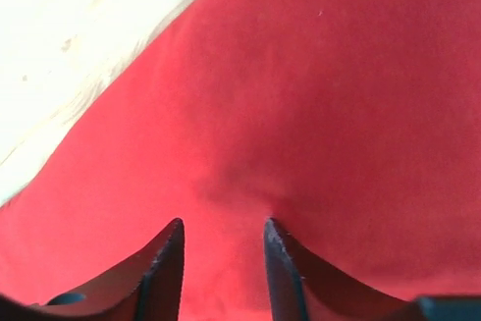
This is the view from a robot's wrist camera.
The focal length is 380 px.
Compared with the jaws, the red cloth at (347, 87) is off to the right.
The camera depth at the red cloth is 5 in.
